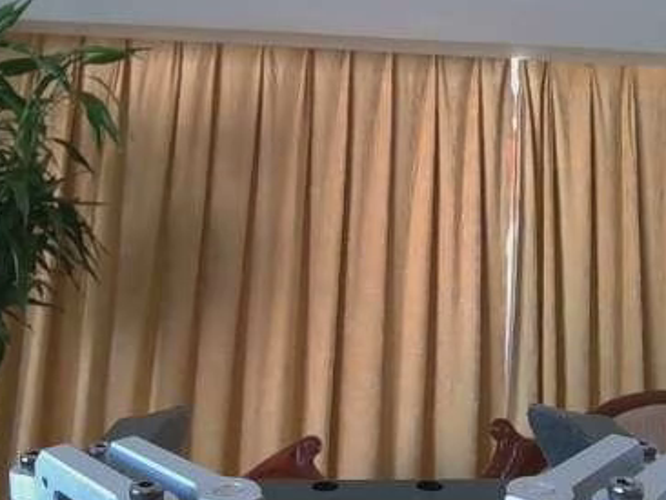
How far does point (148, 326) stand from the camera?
2.680 m

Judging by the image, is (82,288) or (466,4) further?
(82,288)

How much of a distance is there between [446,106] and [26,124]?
5.096ft

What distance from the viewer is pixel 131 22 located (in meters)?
2.600

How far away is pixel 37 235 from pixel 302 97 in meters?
1.233

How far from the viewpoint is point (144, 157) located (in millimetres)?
2785

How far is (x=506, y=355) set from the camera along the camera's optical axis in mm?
2669

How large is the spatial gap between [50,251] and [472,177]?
61.23 inches

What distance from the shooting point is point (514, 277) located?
107.18 inches

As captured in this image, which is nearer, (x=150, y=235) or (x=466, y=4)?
(x=466, y=4)

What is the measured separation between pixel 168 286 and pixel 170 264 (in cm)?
8.3

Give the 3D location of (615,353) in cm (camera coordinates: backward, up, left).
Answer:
(-272.6, -39.4, -107.4)

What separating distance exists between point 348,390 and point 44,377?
3.682ft

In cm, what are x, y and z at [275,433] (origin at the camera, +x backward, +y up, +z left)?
(-261.3, -67.1, 21.0)

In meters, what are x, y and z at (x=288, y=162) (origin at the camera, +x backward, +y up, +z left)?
(-2.797, 0.340, 0.174)

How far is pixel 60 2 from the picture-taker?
246.0 centimetres

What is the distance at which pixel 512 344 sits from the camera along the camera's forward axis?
2677 millimetres

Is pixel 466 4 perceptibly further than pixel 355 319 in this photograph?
No

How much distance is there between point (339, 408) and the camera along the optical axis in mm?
2647

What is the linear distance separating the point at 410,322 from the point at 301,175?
0.704 m

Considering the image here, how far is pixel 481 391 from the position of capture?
263.5cm
